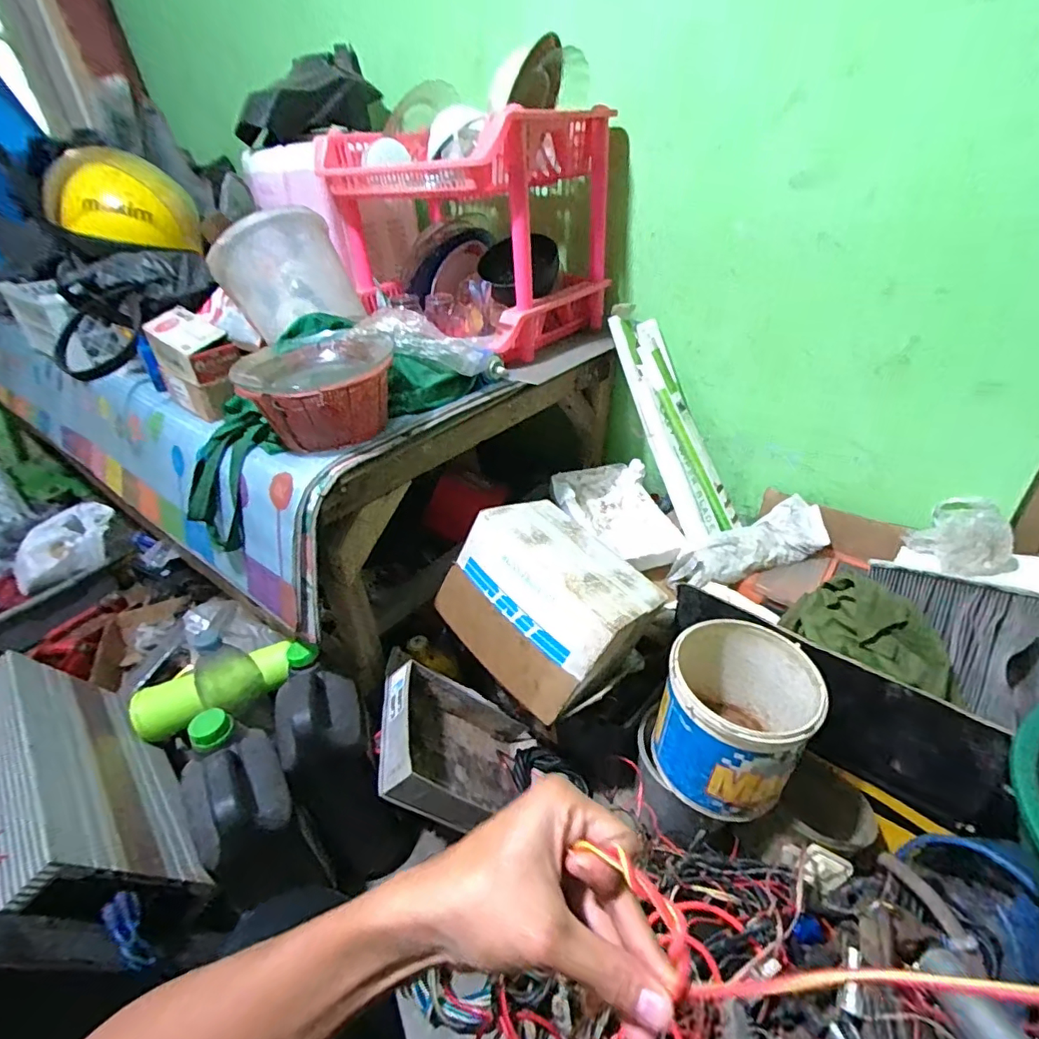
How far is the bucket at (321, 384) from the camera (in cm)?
73.2
